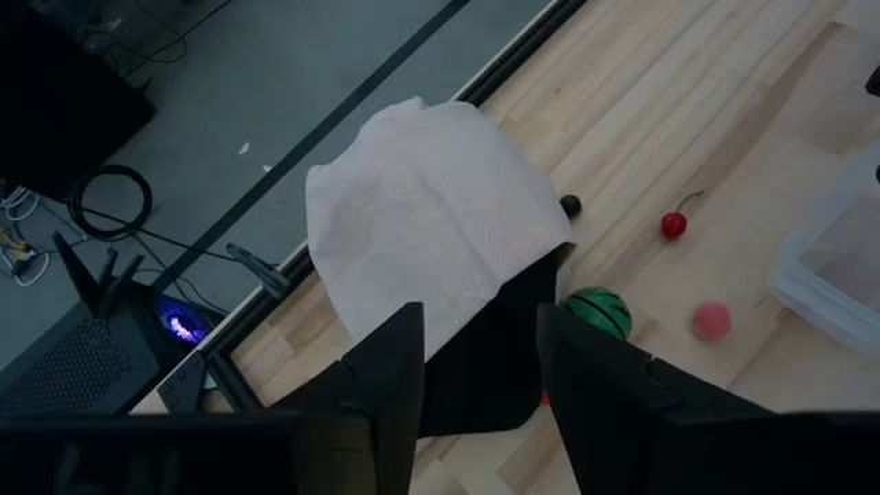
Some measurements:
By how much should the gripper move forward to bring its tips level with the red ball at (x=674, y=224) (cm)? No need to be exact. Digits only.
32

In the left-right direction, how far is the red ball at (x=674, y=224) from the fingers (cm)? No need to be exact. Digits only. Use signs: + is left.
-21

